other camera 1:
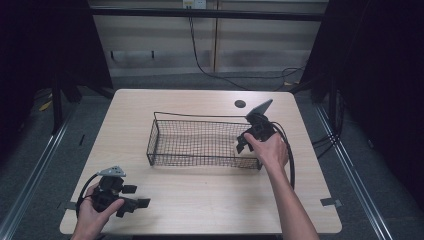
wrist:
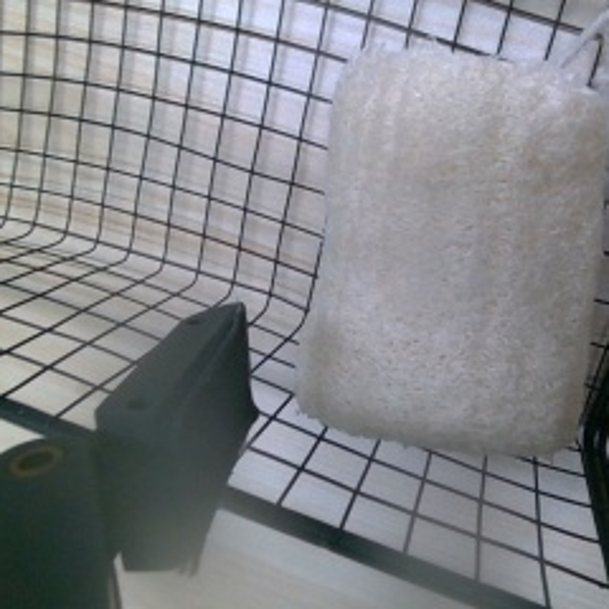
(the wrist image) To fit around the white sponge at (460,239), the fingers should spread 5.4 cm.
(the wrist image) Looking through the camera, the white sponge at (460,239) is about 9.9 cm away.
